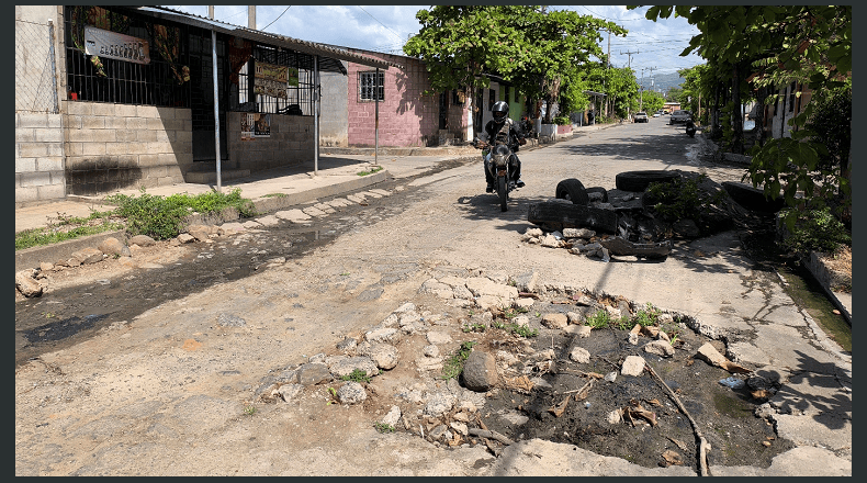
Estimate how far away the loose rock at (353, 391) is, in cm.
383.3
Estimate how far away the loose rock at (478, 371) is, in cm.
405.1
